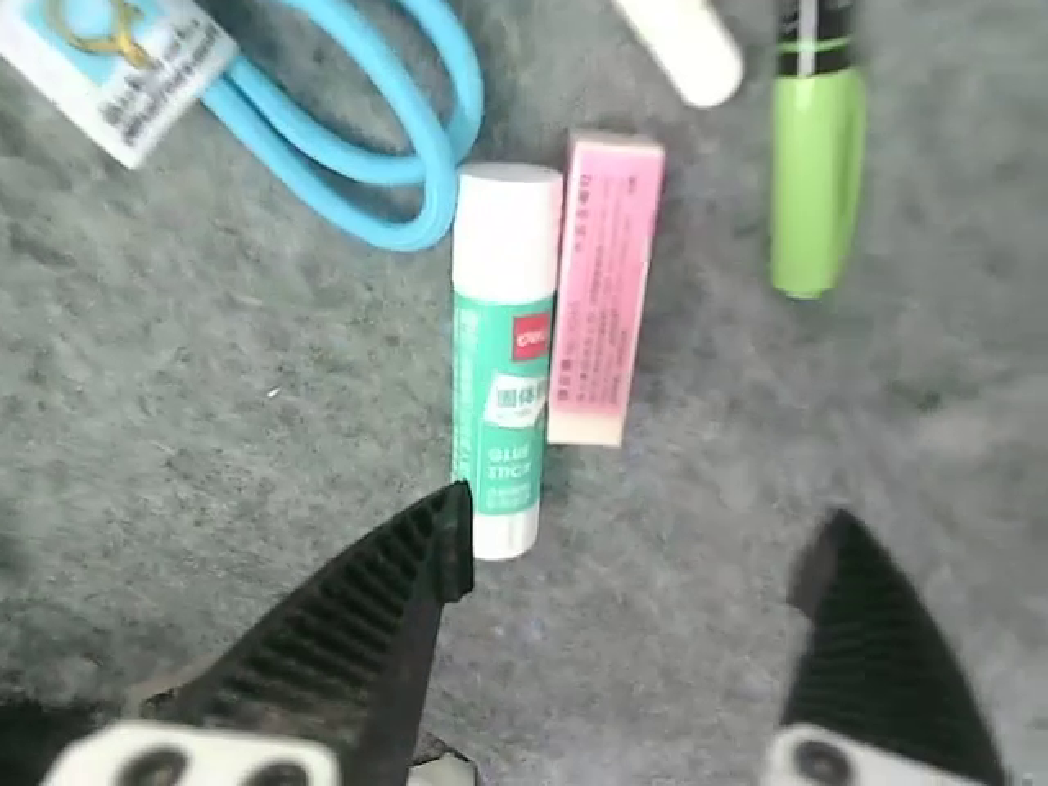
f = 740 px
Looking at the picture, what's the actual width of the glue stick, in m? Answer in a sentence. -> To grasp the glue stick, the gripper must open about 0.019 meters.
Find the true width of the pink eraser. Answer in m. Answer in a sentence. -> The real-world width of the pink eraser is close to 0.016 meters.
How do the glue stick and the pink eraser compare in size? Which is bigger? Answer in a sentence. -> The larger object between the glue stick and the pink eraser turns out to be the glue stick.
